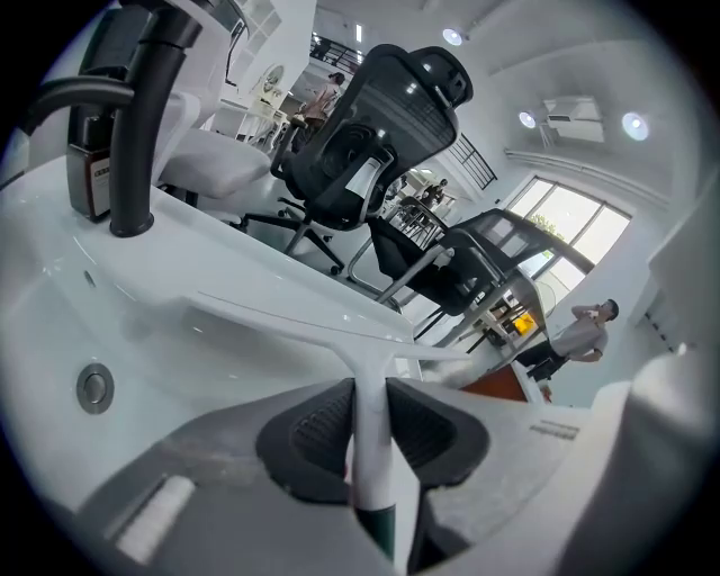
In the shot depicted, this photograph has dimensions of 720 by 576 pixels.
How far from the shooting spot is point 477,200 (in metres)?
4.561

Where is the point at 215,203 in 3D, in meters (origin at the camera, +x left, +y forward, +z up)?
(0.897, 0.765, 0.533)

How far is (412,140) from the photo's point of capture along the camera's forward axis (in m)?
0.517

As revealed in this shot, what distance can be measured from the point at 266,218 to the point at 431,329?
4.871 ft

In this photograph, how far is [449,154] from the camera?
383.5cm

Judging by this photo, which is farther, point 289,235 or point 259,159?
point 289,235

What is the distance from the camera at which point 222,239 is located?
13.3 cm

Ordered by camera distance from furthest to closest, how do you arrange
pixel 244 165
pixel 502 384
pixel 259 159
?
pixel 502 384, pixel 259 159, pixel 244 165

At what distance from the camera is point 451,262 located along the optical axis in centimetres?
78.4

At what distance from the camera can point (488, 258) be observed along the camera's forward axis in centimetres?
46.7

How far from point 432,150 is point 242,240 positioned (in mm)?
798

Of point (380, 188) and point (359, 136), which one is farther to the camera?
point (380, 188)

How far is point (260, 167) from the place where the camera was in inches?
17.78

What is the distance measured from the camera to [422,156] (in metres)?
0.588

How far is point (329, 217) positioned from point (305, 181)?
17.2cm

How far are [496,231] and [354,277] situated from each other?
2.694 ft

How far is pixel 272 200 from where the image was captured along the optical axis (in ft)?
3.802

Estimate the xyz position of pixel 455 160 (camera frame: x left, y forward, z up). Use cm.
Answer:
(-271.0, 392.8, 387.3)

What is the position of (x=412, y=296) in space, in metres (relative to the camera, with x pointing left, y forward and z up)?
(-0.344, 1.169, -0.041)

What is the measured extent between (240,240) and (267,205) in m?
1.246

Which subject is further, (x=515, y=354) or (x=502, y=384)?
(x=515, y=354)

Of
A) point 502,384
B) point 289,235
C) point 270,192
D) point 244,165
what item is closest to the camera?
point 244,165

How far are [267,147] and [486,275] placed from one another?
3.872 m
